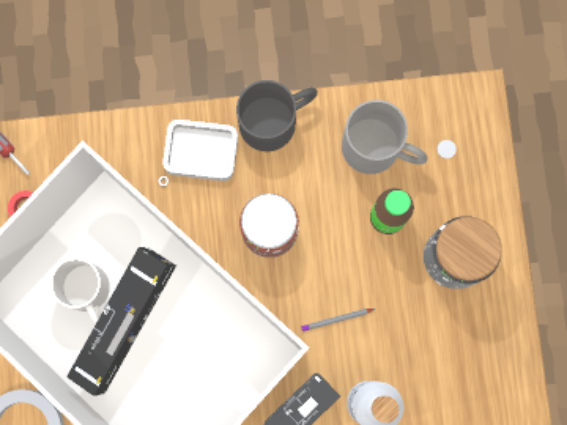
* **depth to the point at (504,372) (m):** 1.48
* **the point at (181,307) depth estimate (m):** 1.49
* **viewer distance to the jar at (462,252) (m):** 1.39
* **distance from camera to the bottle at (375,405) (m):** 1.25
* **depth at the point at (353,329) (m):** 1.49
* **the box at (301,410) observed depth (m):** 1.30
